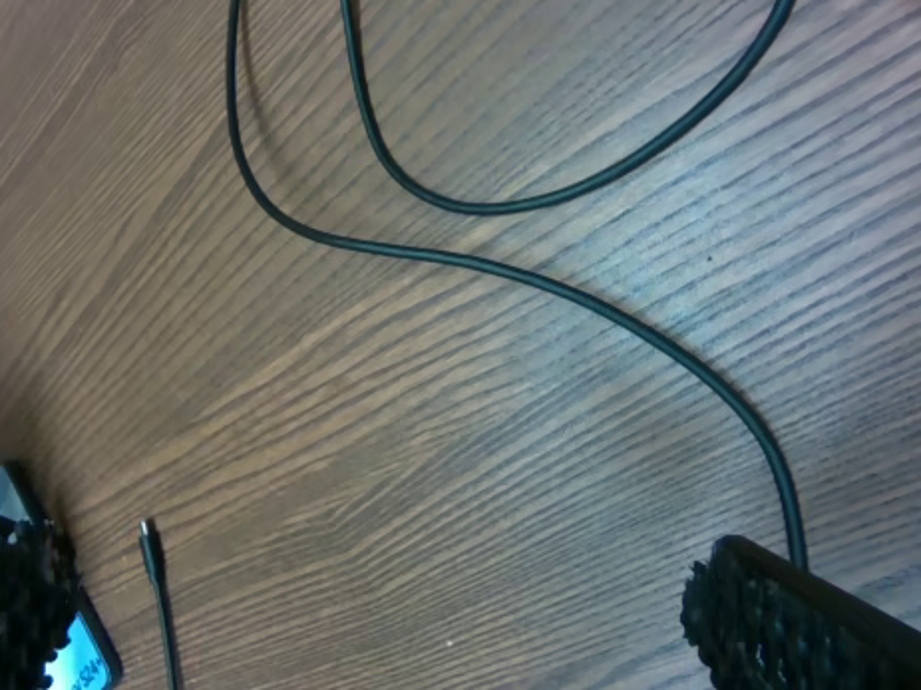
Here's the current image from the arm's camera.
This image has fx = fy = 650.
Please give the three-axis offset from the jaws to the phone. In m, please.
0.17 left, 0.25 down, 0.18 forward
